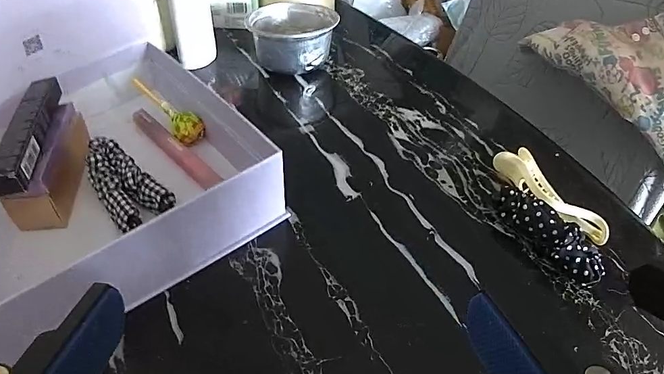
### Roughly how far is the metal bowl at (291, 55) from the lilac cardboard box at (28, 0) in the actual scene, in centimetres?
27.9 centimetres.

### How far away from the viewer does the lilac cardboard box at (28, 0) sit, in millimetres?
335 millimetres.

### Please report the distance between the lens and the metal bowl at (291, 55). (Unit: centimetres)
39.5 centimetres.

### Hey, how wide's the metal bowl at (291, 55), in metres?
0.078 metres.

